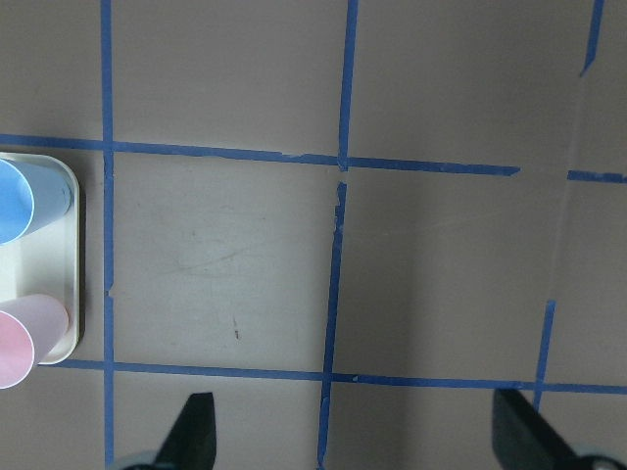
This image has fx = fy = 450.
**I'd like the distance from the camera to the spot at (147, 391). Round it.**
About 0.51 metres

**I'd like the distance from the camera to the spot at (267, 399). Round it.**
About 0.51 metres

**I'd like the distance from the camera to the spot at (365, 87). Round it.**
About 0.46 metres

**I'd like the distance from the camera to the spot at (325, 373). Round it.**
About 0.51 metres

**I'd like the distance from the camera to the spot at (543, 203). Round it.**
About 0.48 metres

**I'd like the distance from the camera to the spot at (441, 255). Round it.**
About 0.49 metres

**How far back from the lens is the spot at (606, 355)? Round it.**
About 0.51 metres

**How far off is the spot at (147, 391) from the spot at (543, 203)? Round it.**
About 0.48 metres

